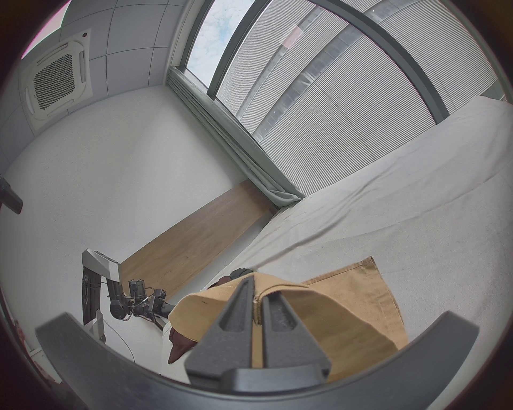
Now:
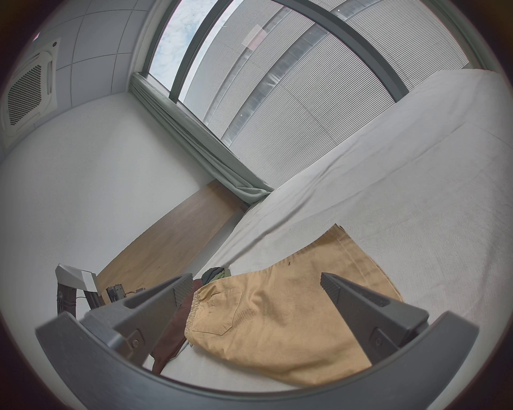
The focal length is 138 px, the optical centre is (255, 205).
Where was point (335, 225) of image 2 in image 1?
[369, 257]
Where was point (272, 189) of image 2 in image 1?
[303, 195]
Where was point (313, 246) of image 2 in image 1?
[344, 270]
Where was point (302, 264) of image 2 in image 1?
[333, 285]
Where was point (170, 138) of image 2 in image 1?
[207, 134]
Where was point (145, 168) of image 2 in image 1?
[181, 162]
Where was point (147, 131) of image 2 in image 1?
[185, 125]
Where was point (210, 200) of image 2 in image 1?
[241, 199]
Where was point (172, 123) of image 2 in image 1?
[210, 121]
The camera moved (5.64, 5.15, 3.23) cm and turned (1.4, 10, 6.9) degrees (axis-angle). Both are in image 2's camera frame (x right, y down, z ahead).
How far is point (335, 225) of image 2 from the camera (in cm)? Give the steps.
Same point in image 1: (369, 257)
Lens distortion: too large to triangulate
Estimated depth ~ 24.8 cm
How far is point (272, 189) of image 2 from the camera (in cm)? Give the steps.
Same point in image 1: (303, 195)
Lens distortion: small
With the camera's turn undone = (303, 195) rotated by (-1.4, -10, -6.9) degrees = (276, 195)
Parallax in y = 195 - 189 = 6 px, too small to triangulate
Estimated depth ~ 124.3 cm
